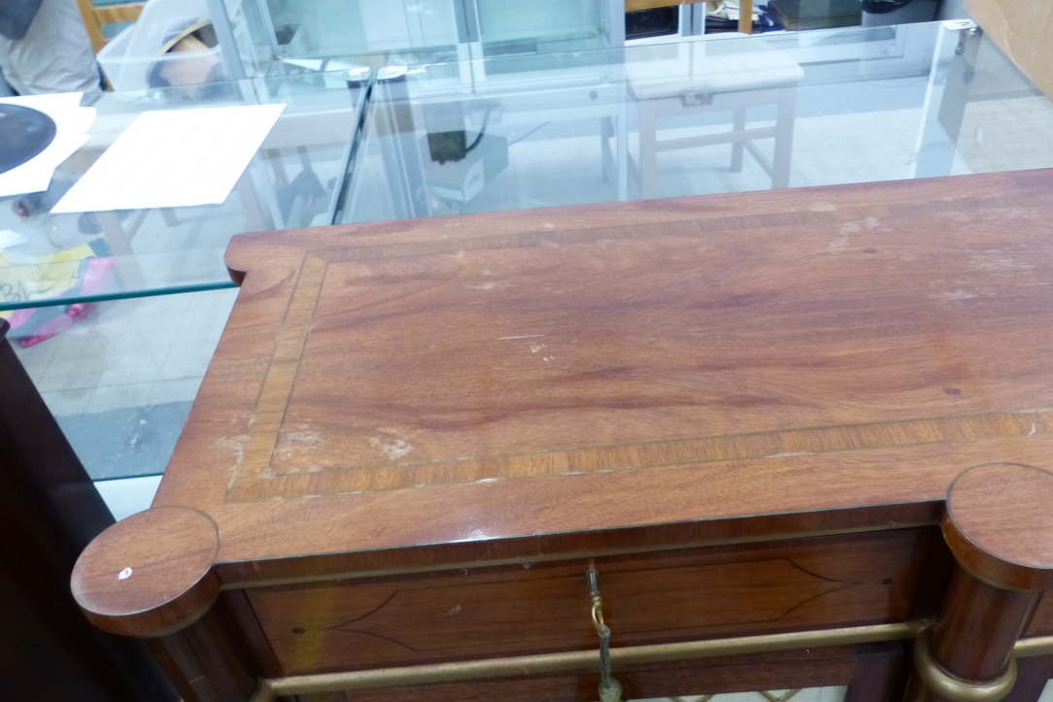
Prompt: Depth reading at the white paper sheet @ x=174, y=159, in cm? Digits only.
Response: 122.1

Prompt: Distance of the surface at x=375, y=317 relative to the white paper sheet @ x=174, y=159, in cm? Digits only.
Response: 44.2

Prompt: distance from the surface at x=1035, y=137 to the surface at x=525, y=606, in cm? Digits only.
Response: 78.6

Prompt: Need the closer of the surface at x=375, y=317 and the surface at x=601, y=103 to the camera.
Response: surface at x=375, y=317

